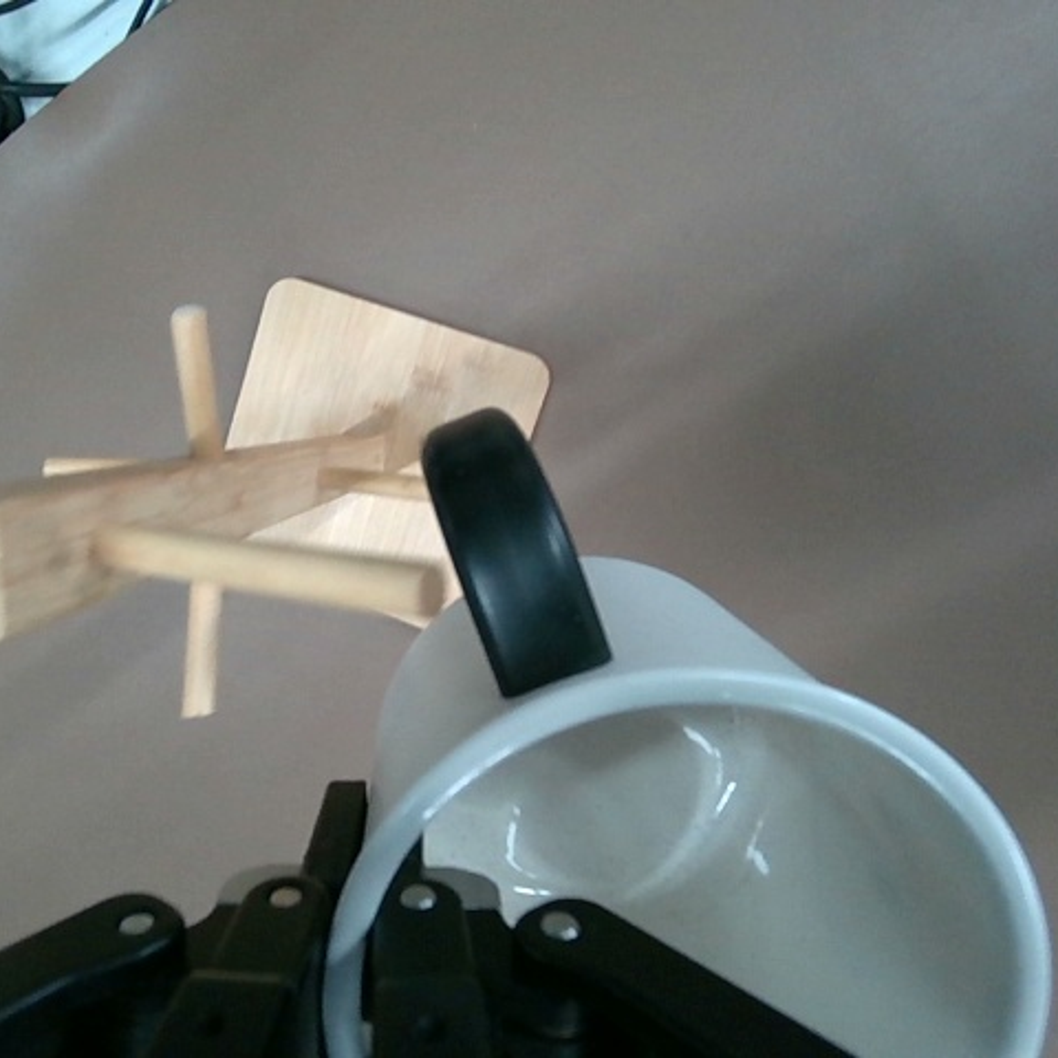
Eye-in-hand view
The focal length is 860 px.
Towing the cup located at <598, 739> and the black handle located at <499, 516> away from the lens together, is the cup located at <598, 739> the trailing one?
no
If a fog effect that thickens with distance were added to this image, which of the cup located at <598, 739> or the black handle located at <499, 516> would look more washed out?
the cup
